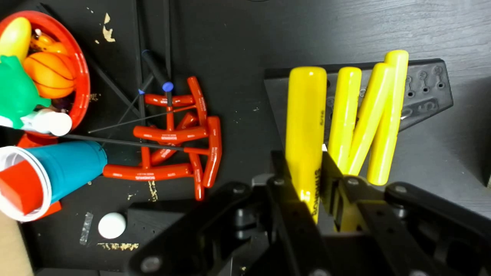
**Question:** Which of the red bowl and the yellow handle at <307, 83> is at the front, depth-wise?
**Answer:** The yellow handle

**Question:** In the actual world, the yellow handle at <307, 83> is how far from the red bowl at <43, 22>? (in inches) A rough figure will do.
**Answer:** Approximately 16 inches

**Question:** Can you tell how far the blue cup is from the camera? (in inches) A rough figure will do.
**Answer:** Approximately 16 inches

